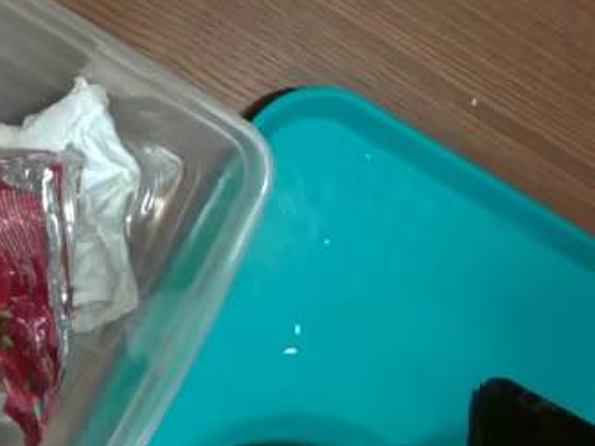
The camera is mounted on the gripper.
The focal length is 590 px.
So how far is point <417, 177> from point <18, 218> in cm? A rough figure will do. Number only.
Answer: 22
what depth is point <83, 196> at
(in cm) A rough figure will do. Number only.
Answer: 25
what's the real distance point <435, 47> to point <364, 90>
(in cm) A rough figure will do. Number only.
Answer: 5
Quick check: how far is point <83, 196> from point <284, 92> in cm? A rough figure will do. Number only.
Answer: 13
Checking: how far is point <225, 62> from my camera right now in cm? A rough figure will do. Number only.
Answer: 31
